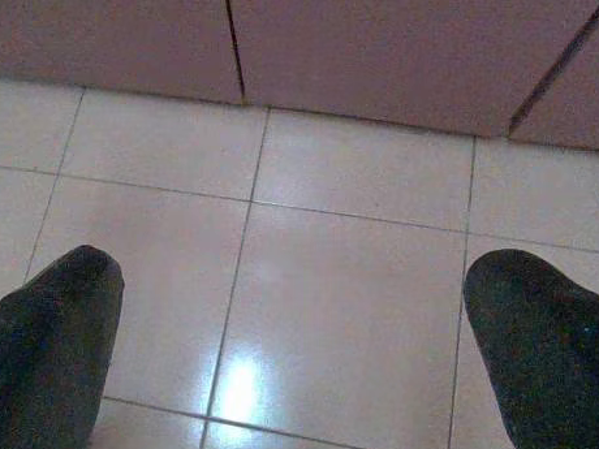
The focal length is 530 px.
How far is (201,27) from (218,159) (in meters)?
0.209

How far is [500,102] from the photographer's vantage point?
681 millimetres

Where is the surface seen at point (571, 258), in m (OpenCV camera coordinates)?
(0.364, 0.046, 0.730)

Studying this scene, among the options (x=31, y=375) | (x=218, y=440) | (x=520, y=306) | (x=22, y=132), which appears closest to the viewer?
(x=31, y=375)

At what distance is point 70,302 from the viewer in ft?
0.242

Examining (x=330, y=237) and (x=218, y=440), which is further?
(x=330, y=237)

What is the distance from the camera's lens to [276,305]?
0.717 metres

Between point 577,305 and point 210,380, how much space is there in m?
0.656

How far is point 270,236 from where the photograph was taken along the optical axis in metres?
0.749

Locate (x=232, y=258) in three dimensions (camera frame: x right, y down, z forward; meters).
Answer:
(-0.097, 0.048, 0.741)

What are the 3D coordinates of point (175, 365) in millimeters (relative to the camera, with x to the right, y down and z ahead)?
(-169, 190, 691)

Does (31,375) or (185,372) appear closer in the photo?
(31,375)

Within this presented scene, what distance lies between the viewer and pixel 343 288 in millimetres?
722

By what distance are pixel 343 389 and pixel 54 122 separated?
2.008ft

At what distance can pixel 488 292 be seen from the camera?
0.316ft

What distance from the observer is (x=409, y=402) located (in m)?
0.660

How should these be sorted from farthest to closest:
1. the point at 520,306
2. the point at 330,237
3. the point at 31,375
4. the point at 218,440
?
1. the point at 330,237
2. the point at 218,440
3. the point at 520,306
4. the point at 31,375

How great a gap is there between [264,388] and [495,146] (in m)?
0.473

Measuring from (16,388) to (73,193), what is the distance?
0.798 meters

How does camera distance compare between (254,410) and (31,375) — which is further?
(254,410)

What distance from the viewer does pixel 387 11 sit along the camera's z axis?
55.6 centimetres

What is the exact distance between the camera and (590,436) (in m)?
0.068

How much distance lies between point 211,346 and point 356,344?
0.194m
